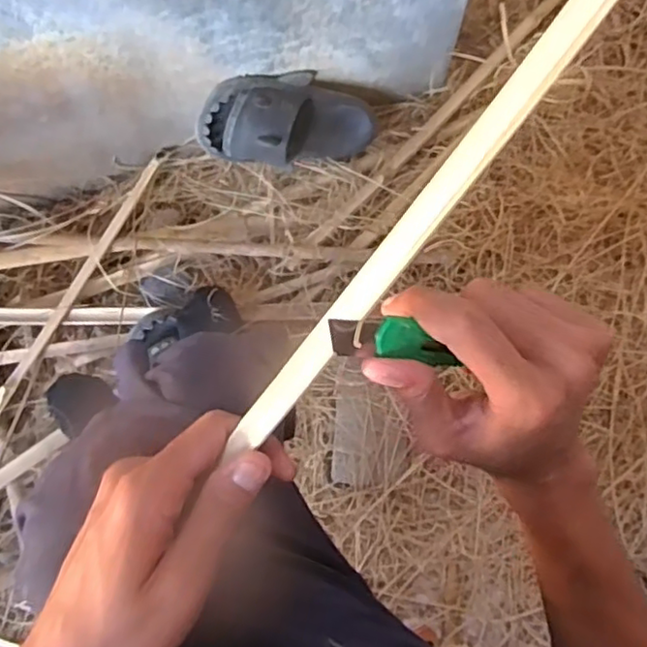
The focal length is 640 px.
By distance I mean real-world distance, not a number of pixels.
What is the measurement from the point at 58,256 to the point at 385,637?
797 millimetres

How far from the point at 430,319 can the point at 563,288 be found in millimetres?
768

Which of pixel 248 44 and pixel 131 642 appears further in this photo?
pixel 248 44

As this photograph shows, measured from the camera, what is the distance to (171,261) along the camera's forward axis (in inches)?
39.30

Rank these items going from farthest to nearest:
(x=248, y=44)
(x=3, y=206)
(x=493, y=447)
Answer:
1. (x=3, y=206)
2. (x=248, y=44)
3. (x=493, y=447)

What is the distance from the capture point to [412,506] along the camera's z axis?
92.6 centimetres

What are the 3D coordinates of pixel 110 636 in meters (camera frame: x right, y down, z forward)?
(-0.091, 0.134, 0.270)

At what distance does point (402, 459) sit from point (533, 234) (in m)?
0.400

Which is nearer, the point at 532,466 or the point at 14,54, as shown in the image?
the point at 532,466

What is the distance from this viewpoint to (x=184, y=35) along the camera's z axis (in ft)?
2.727

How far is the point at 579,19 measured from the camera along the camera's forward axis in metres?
0.225

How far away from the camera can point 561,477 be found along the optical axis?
345mm

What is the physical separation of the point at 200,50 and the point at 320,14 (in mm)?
170

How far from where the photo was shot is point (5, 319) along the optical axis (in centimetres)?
99.6

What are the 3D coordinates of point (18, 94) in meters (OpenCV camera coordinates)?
(-0.407, -0.306, 0.845)

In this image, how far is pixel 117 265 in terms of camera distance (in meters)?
1.052

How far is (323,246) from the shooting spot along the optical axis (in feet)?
3.228

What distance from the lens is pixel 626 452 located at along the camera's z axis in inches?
35.97

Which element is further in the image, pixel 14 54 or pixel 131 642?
pixel 14 54

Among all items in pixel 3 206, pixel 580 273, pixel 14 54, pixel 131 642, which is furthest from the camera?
pixel 3 206

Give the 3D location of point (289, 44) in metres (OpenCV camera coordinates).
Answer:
(-0.050, -0.398, 0.911)

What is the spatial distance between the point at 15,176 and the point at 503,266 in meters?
0.777

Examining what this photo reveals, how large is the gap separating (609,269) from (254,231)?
556 mm
